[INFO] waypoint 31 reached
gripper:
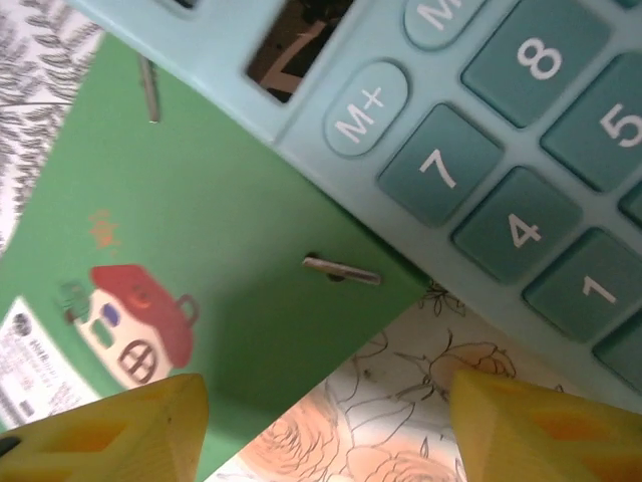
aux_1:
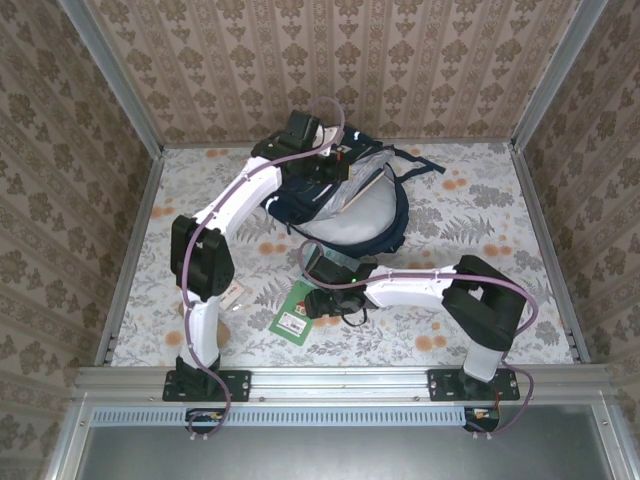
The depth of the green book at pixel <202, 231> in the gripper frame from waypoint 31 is nine centimetres.
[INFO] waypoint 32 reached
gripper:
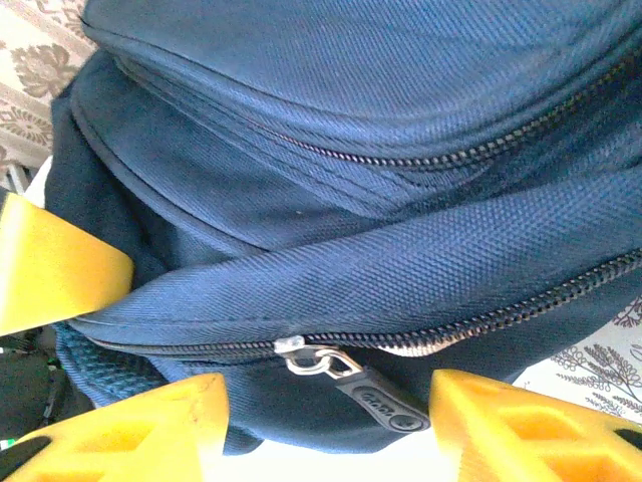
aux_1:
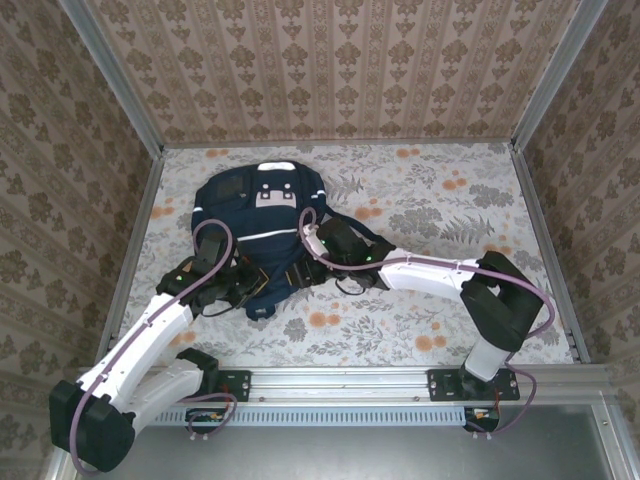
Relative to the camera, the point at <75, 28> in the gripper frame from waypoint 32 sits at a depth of forty-five centimetres.
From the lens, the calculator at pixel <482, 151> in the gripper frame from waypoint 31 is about seven centimetres away.
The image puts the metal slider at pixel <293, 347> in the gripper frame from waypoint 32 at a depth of nine centimetres.
